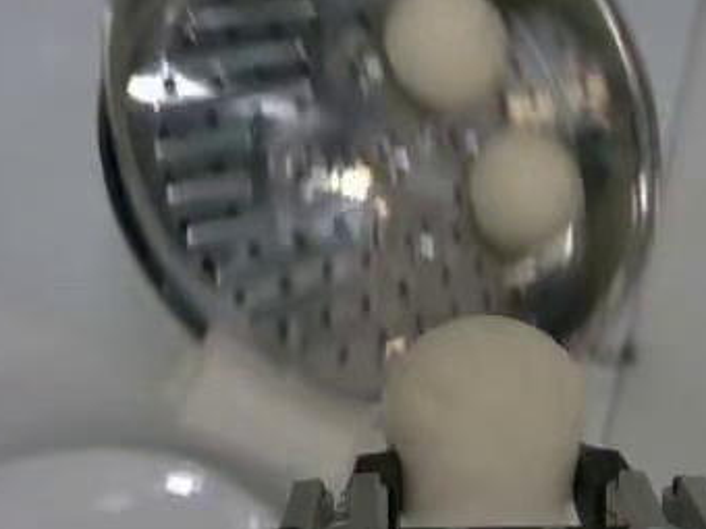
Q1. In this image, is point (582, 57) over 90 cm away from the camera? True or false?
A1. false

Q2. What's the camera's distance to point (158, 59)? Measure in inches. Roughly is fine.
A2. 15 in

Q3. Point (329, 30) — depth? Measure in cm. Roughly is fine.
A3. 41 cm

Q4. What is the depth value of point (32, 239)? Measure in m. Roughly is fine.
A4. 0.48 m

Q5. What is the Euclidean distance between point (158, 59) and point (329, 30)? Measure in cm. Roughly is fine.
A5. 10 cm

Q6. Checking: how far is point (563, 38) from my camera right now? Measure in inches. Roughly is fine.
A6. 17 in

